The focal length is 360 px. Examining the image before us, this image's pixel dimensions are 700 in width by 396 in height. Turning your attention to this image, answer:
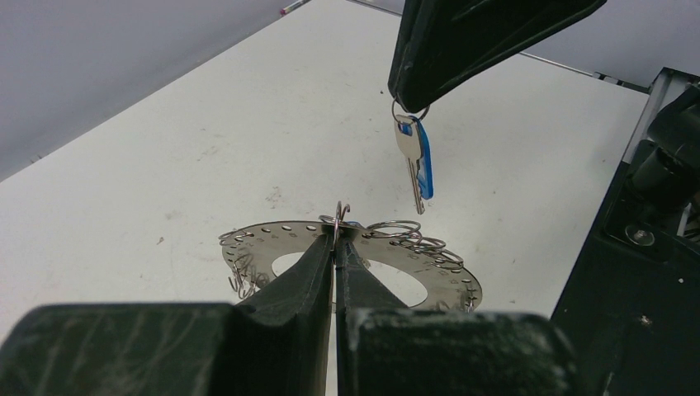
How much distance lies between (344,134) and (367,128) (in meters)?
0.038

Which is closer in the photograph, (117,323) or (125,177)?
(117,323)

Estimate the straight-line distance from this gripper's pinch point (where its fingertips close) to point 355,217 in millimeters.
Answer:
308

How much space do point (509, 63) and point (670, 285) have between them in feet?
1.448

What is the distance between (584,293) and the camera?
0.381 meters

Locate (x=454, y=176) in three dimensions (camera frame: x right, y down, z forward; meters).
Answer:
(0.146, -0.036, 0.491)

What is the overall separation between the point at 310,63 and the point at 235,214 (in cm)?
35.4

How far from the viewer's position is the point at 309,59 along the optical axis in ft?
2.234

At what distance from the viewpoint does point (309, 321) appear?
74mm

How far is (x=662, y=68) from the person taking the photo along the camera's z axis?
1.978 ft

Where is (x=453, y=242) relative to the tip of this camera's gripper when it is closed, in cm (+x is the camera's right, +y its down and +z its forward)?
(13.2, 3.2, 27.9)

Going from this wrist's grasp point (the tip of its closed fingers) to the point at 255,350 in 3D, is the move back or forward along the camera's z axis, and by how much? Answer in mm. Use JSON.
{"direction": "back", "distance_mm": 104}

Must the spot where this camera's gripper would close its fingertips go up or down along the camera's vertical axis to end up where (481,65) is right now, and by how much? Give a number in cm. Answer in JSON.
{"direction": "up", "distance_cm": 7.2}

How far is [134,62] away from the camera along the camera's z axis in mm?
632

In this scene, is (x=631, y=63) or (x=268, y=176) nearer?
(x=268, y=176)

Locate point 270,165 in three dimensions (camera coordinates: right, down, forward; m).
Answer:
(-0.112, -0.054, 0.518)

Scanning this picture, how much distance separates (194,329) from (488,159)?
525 mm

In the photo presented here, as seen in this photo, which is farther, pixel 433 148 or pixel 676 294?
pixel 433 148

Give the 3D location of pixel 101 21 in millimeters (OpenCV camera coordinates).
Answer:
(-393, -289, 561)

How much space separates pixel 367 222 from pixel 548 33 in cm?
33.2

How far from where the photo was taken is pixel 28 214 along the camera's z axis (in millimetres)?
481

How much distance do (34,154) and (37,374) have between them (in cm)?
72.6

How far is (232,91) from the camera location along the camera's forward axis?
0.630 metres

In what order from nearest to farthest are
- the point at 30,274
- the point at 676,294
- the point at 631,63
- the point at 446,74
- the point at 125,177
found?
the point at 446,74, the point at 676,294, the point at 30,274, the point at 125,177, the point at 631,63

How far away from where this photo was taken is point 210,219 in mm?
463

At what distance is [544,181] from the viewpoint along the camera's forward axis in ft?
1.572

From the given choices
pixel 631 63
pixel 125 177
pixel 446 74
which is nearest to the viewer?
pixel 446 74
